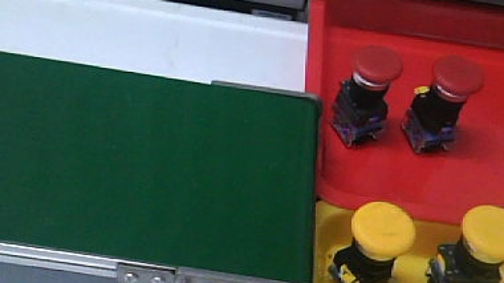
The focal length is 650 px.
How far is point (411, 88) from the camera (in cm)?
56.9
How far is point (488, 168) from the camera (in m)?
0.518
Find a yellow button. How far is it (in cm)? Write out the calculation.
Position in the image: (382, 226)
Edges: (352, 231), (414, 231)
Size in pixels = 414 - 352 = 62 px
Physical size ≈ 3.6 cm
Depth = focal length · physical size / size in pixels = 650 · 3.6 / 62 = 37.7 cm
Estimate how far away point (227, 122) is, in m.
0.432
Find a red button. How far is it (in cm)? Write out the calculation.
Position in the image: (459, 79)
Edges: (434, 79), (483, 79)
Size in pixels = 483 - 434 = 49 px
Physical size ≈ 3.5 cm
Depth = focal length · physical size / size in pixels = 650 · 3.5 / 49 = 46.4 cm
